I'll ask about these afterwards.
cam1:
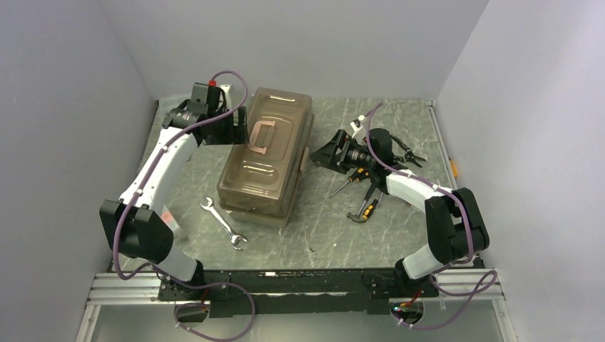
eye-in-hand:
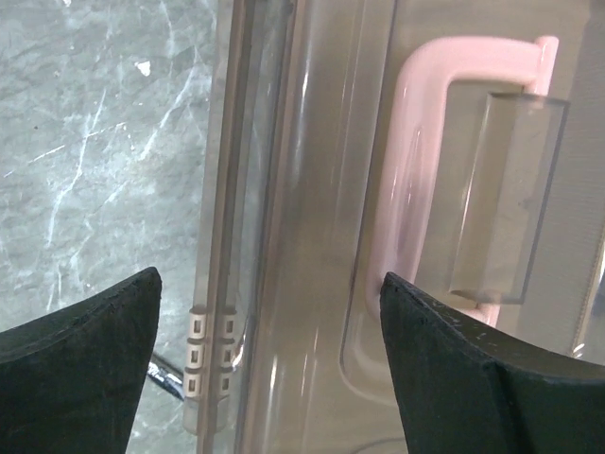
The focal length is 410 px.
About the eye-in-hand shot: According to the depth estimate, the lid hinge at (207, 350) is 0.37 meters from the camera.
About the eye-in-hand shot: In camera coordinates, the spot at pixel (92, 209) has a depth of 0.32 meters.
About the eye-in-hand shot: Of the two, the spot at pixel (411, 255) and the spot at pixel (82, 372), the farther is the spot at pixel (411, 255).
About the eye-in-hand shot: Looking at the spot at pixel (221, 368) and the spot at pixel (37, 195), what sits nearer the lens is the spot at pixel (37, 195).
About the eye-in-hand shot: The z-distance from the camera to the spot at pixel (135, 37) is 0.30 meters.
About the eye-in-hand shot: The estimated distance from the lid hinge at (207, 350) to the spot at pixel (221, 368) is 0.02 meters.
